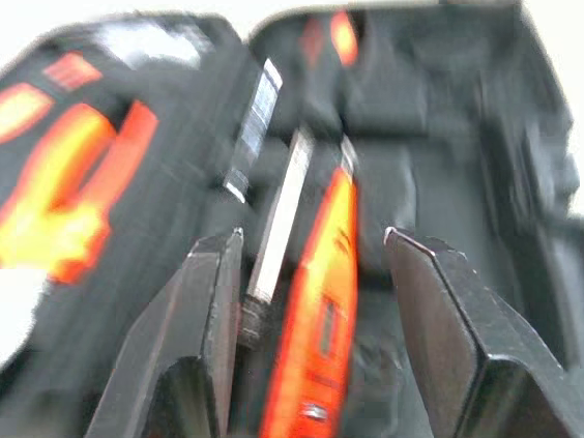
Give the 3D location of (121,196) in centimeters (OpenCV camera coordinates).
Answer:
(-6.6, -0.9, 15.6)

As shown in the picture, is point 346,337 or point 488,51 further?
point 488,51

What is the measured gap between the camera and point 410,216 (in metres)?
0.139

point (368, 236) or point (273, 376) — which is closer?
point (273, 376)

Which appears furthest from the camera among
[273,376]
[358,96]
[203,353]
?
[358,96]

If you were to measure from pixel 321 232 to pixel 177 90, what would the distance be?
11.6cm

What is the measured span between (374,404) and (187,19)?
22.7cm

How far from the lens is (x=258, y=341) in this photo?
11.8 centimetres

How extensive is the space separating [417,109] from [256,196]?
0.256 ft

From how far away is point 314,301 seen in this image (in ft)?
0.375

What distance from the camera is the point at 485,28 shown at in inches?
7.94

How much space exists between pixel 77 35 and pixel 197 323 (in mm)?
243

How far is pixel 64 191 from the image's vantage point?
161 mm

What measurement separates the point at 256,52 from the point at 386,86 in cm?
7.3

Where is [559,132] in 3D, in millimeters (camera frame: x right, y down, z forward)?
(97, -31, 149)

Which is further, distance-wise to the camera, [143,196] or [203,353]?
[143,196]

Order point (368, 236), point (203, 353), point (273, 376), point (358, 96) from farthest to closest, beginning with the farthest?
point (358, 96), point (368, 236), point (273, 376), point (203, 353)

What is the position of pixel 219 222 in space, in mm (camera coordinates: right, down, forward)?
(-26, 1, 148)

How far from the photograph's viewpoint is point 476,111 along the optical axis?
0.170 metres

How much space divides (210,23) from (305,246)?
166 mm

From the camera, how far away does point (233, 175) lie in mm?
162

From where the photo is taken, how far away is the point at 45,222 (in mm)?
150

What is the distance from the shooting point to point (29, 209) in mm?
154
